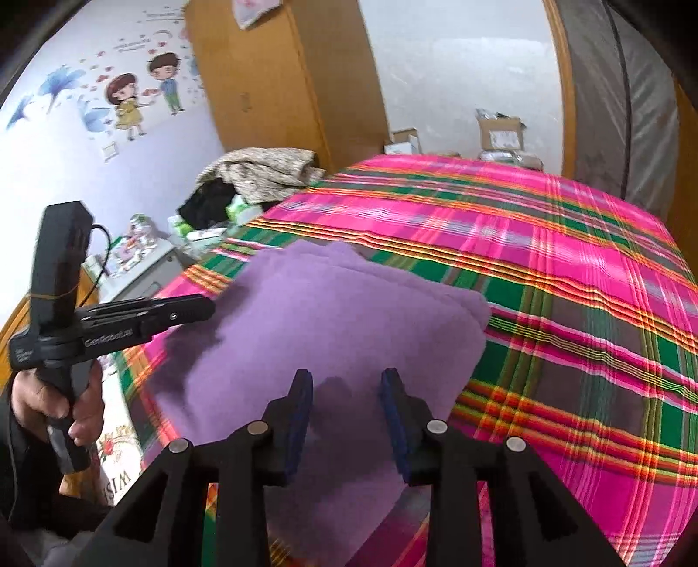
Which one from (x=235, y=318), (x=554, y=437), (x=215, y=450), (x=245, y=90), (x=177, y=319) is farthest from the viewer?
(x=245, y=90)

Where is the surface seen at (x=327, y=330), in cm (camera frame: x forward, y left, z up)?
(16.1, 1.2, -1.5)

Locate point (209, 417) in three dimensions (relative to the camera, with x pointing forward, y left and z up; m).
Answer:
(0.144, 0.087, -0.071)

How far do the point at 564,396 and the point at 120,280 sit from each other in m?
1.315

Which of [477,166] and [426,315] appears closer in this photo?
[426,315]

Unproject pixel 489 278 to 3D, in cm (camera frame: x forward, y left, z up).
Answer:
(22.6, -13.5, 2.7)

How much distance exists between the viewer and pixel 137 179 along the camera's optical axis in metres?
1.006

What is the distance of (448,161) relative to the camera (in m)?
0.520

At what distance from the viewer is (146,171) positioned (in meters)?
1.031

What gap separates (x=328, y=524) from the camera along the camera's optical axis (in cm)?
8.8

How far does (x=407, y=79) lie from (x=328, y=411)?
1559mm

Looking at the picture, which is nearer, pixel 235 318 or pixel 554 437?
pixel 554 437

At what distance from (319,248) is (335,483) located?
19.6cm

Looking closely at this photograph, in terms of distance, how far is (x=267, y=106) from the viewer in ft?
3.108

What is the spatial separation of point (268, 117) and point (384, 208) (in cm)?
105.3

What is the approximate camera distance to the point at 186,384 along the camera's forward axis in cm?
17.1

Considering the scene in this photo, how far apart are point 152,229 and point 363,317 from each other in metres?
1.582

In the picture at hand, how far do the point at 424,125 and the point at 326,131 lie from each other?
0.593 m

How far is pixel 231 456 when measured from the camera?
6.1 centimetres

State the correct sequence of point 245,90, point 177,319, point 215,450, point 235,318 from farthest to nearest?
point 245,90 > point 235,318 > point 177,319 > point 215,450

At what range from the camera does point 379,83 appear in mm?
1089

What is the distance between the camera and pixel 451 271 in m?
0.244

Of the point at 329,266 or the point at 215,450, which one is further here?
the point at 329,266
